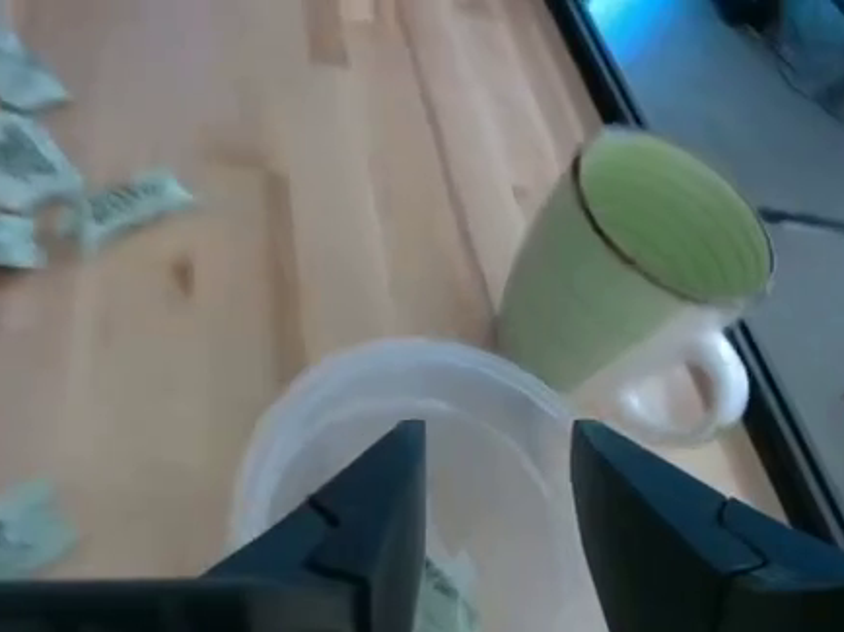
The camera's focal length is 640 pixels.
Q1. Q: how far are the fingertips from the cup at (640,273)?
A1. About 0.121 m.

